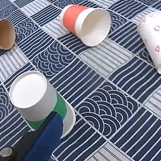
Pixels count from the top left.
What is the depth value of the red-and-white cup at (86, 25)? Measure in centimetres. Digits only.
=> 32.1
Which one is more in the foreground, point (60, 81) or point (114, 127)?
=> point (114, 127)
Quick sanity check: point (39, 6) more than 120 centimeters out from the camera? Yes or no?
=> No
Check whether the distance from the camera to point (75, 28) is below 17 centimeters. Yes or no?
=> No
Next: point (150, 53) or point (3, 16), which is closer to the camera?
=> point (150, 53)
depth from camera for point (143, 141)
Measure in centimetres. Digits only.
=> 23.8
